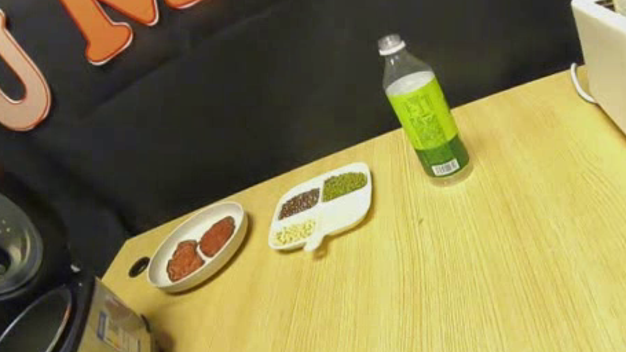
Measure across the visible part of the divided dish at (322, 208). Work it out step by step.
Physical span ≈ 17.6 cm
Edge pixels: (268, 240), (371, 179)
Span in pixels = √((371 - 268)² + (240 - 179)²) = 120 px
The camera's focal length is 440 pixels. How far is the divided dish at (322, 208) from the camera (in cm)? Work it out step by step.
Distance = focal length · physical span / span in pixels = 440 · 17.6 / 120 = 64.5 cm
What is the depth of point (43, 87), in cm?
72.7
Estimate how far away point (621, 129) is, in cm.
43.3
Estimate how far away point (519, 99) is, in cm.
63.5
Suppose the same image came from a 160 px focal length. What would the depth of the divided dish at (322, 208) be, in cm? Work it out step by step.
Distance = focal length · physical span / span in pixels = 160 · 17.6 / 120 = 23.5 cm
